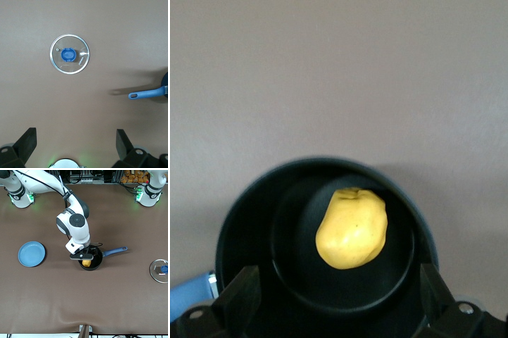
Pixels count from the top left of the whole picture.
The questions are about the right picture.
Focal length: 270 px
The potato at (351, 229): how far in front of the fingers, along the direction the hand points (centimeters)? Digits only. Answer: 4.8
